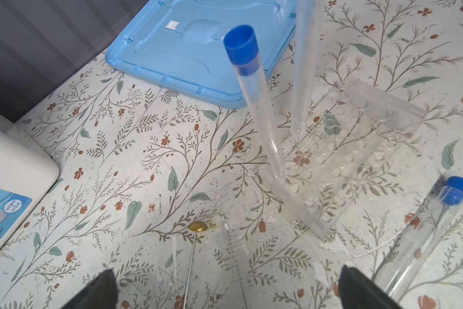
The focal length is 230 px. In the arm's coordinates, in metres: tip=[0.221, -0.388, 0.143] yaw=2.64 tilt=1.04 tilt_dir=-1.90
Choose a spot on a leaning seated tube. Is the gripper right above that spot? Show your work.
Leaning seated tube: at (254, 98)
Going straight down, the gripper lands at: (267, 292)
Offset right in the image ≈ 0.018 m, after correcting for the viewing angle (in raw pixels, the point is left of the landing spot)
Offset up in the image ≈ 0.090 m
Image right, in the arm's axes = (cos(yaw), sin(yaw)) = (cos(2.64), sin(2.64)) = (-0.877, 0.481)
Image up, in the arm's axes = (-sin(yaw), cos(yaw)) = (-0.481, -0.877)
Move = offset right × image right + offset up × image up = 0.018 × (-0.877, 0.481) + 0.090 × (-0.481, -0.877) = (-0.059, -0.070) m
Target = tip + move = (0.221, -0.388) + (-0.059, -0.070) = (0.162, -0.458) m
Length of the move = √((-0.059)² + (-0.070)²) = 0.092 m
Lined up (within 0.02 m)? 0.092 ≥ 0.02, so no
